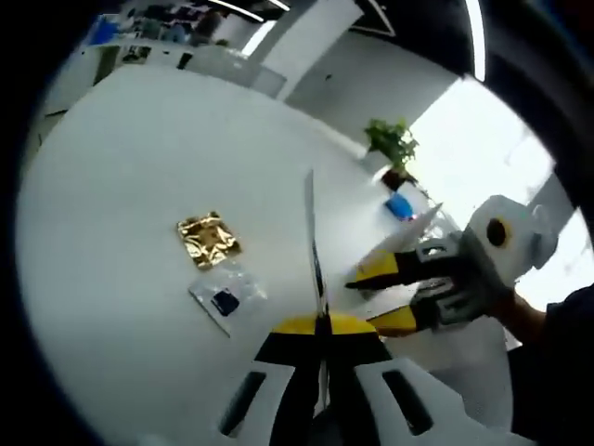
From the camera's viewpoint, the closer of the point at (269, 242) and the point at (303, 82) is the point at (269, 242).
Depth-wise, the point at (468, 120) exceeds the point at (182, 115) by 52 in.
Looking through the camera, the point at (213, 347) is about 5 in away.
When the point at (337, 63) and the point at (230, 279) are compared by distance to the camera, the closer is the point at (230, 279).
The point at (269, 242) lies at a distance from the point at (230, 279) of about 3 in.
